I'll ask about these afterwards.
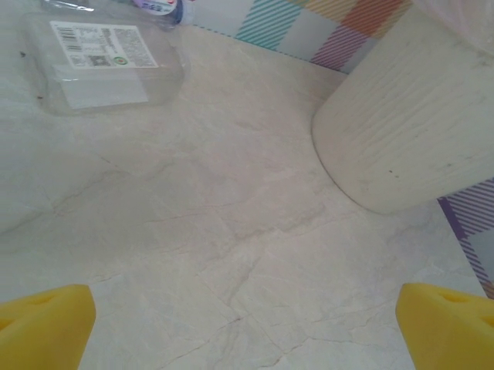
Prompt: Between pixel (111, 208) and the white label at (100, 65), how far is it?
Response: 133 millimetres

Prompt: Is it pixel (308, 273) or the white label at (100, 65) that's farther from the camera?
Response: pixel (308, 273)

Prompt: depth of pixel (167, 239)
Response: 288 millimetres

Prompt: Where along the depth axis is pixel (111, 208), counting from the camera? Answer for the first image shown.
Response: 277 millimetres

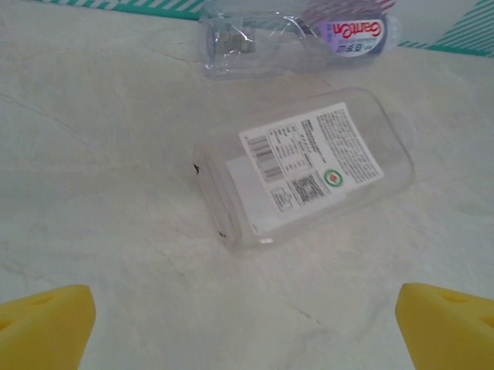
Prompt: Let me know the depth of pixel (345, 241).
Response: 238 millimetres

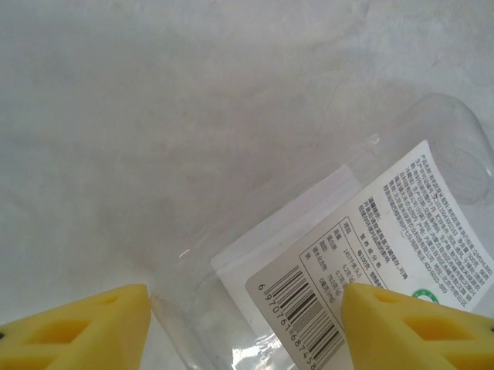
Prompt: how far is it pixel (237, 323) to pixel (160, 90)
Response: 108 millimetres

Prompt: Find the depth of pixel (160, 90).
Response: 133 millimetres

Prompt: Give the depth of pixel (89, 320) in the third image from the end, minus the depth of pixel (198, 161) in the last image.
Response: -44 millimetres

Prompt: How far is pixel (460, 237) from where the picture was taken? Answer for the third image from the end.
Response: 612 millimetres

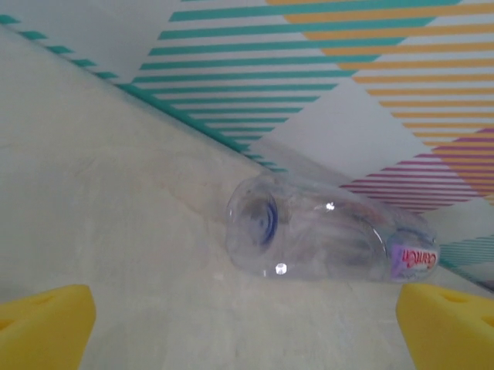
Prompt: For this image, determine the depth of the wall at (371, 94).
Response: 164 millimetres

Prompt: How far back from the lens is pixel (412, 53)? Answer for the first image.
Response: 329 millimetres

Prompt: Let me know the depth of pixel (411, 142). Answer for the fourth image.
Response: 195 millimetres

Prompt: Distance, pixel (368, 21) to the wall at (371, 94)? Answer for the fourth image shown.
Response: 42 millimetres

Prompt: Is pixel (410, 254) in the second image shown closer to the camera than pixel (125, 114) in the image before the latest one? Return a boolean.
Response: false

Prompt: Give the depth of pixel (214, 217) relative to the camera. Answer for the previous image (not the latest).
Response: 135 millimetres

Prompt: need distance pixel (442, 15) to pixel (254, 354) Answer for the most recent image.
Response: 180 millimetres

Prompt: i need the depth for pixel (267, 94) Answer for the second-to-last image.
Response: 149 millimetres

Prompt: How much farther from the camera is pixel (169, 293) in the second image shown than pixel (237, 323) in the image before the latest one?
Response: 65 millimetres

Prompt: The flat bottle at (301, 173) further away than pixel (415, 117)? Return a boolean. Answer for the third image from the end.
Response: false

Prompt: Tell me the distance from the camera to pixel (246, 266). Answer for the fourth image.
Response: 170 millimetres

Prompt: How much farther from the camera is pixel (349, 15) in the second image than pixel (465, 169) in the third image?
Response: 57 millimetres

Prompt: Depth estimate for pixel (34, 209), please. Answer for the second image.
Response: 194 millimetres

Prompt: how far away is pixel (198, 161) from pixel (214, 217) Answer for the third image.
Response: 26 millimetres

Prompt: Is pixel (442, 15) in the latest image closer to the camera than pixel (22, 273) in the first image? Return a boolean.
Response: true

